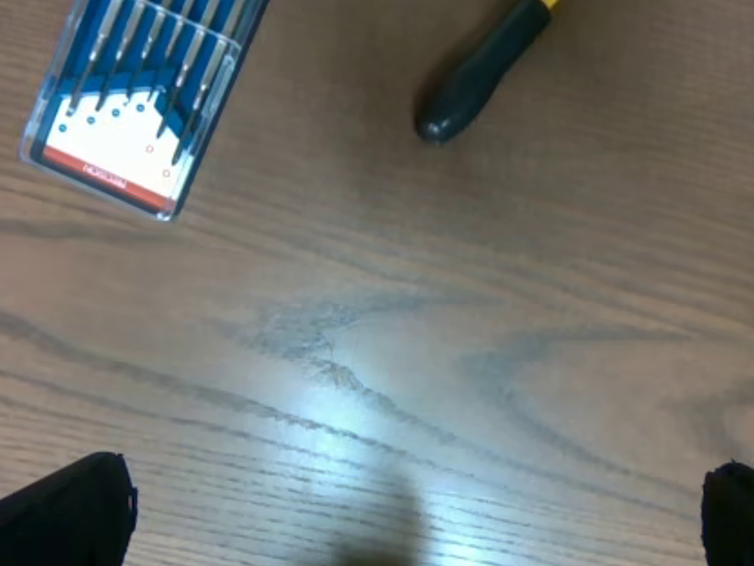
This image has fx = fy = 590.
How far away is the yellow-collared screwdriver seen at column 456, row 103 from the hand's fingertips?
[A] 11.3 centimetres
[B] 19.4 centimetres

[B]

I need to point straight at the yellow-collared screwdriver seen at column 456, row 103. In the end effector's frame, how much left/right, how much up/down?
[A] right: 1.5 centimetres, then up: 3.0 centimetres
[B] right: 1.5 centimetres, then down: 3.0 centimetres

[A]

